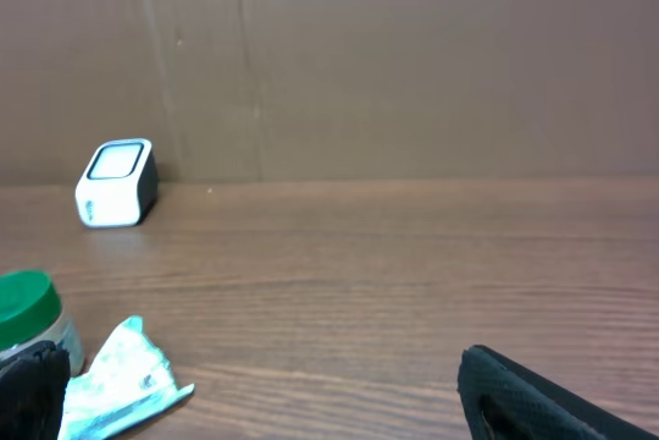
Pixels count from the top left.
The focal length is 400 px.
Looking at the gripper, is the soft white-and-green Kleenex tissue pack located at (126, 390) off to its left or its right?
left

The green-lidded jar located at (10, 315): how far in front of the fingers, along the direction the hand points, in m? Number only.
0.144

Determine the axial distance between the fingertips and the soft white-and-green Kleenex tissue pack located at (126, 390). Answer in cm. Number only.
12.8

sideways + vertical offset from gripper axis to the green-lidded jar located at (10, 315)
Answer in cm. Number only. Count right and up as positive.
(-18.0, -10.2)

